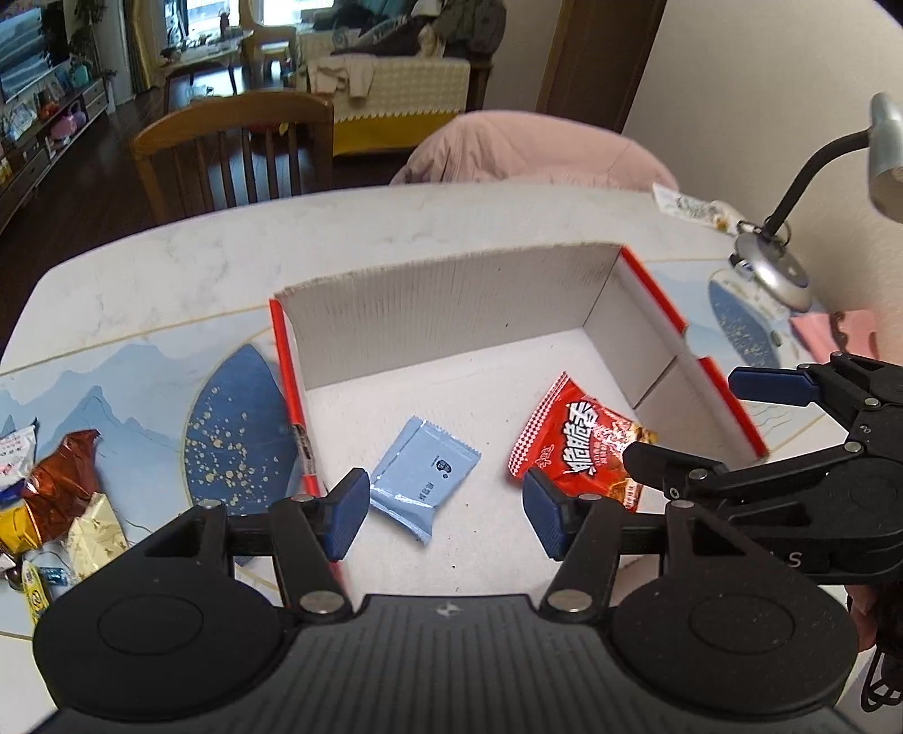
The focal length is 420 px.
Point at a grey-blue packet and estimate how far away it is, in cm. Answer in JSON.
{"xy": [428, 462], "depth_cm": 29.3}
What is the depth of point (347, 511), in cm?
11.0
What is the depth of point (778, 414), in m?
0.38
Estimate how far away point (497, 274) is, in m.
0.31
